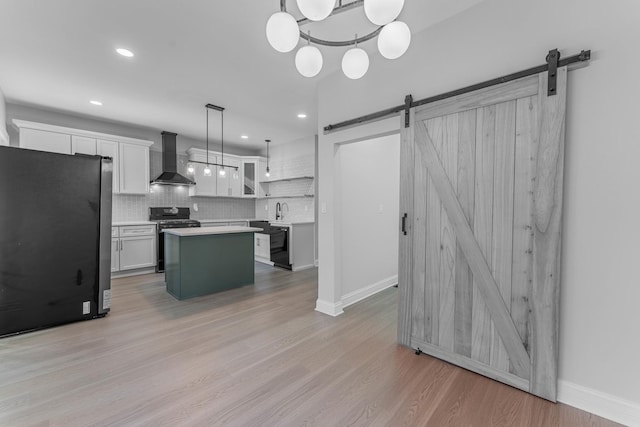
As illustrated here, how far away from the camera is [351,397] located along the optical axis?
71.9 inches

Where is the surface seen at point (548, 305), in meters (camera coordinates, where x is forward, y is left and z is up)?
(1.77, -1.48, -0.60)

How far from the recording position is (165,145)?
18.4 feet

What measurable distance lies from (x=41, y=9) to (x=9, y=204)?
1.79m

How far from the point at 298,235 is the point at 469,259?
3.68m

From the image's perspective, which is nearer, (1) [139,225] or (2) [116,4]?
(2) [116,4]

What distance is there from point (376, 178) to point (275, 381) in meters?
2.77

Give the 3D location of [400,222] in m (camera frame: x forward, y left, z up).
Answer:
(2.52, -0.74, -0.08)

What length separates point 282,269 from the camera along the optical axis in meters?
5.51

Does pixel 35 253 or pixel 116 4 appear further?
pixel 35 253

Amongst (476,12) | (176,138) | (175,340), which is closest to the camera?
(476,12)

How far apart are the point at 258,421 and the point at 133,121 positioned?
213 inches

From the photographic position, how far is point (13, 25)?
234 centimetres

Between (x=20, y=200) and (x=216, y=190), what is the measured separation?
369cm

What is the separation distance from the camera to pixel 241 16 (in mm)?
2236

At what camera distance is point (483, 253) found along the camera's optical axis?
6.73 ft

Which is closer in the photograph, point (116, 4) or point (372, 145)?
point (116, 4)

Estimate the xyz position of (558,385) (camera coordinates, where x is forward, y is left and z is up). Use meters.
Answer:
(1.78, -1.55, -1.12)

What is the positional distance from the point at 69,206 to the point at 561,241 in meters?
4.40

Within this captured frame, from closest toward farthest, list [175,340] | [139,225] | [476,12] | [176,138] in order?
1. [476,12]
2. [175,340]
3. [139,225]
4. [176,138]

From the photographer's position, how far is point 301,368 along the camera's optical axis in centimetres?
215

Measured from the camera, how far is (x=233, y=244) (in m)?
4.19

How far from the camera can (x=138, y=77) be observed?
3.29 meters
